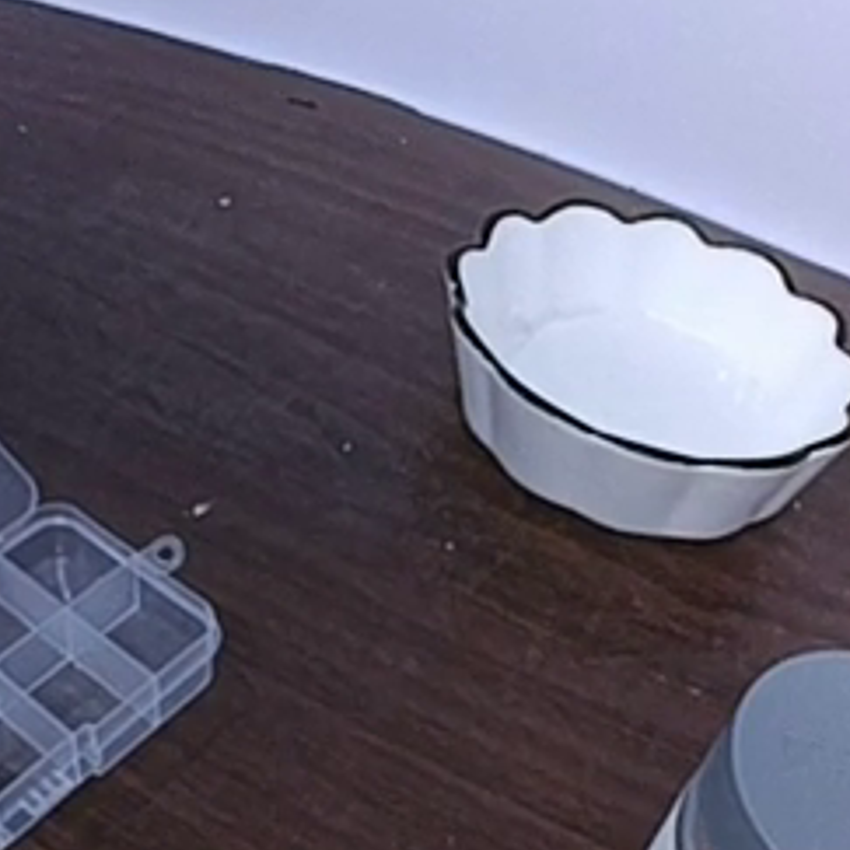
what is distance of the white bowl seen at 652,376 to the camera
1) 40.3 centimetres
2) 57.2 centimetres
1

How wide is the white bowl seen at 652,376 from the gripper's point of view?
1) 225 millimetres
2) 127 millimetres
2

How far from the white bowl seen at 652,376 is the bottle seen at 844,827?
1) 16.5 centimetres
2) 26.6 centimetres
2

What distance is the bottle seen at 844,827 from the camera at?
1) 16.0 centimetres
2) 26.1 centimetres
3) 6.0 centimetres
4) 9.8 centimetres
1

